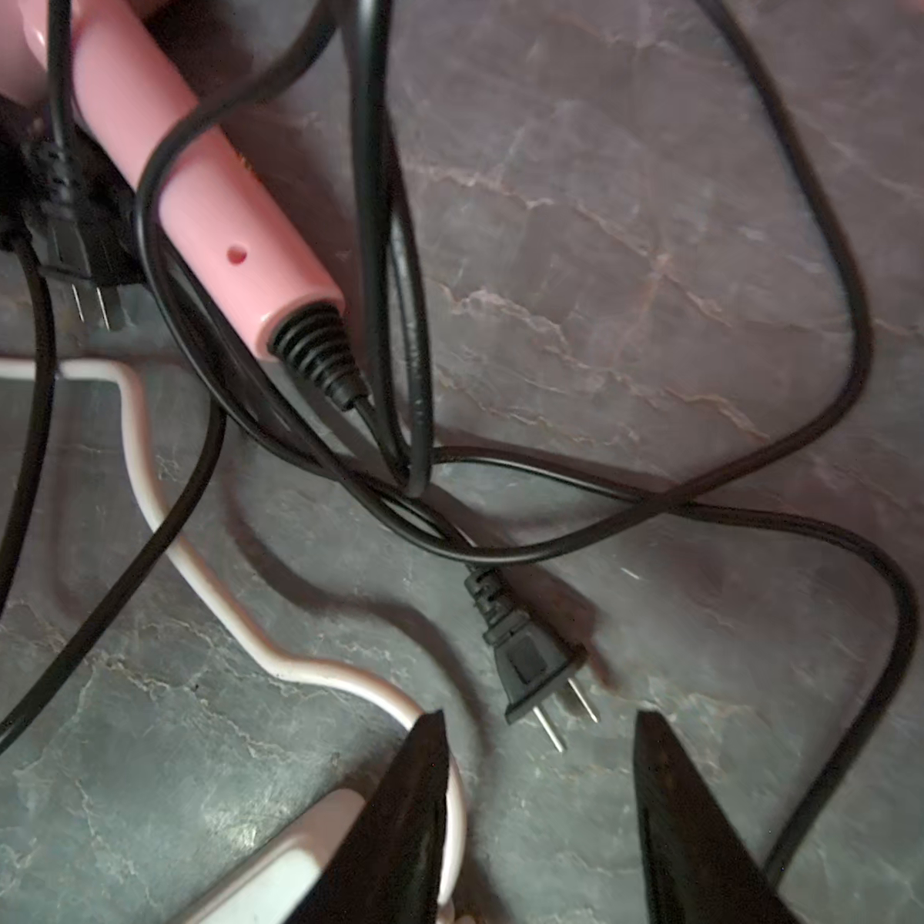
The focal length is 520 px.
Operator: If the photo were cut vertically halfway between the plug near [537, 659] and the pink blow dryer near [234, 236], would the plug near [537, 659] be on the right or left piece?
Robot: right
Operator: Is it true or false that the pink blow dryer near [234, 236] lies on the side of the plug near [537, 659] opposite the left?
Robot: false
